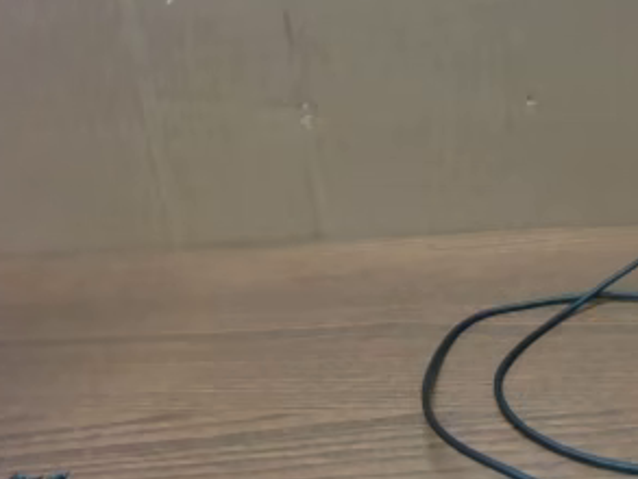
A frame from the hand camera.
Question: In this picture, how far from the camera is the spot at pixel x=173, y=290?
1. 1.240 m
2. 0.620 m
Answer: 2

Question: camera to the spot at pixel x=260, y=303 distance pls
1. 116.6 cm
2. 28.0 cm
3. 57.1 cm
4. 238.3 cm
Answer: 3

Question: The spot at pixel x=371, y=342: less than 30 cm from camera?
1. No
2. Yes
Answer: 1

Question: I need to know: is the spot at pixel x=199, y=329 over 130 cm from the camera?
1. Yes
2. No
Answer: 2

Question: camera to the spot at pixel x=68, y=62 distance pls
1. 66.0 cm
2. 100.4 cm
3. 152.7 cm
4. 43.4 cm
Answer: 1

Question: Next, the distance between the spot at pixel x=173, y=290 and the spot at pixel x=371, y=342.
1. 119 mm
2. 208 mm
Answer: 2

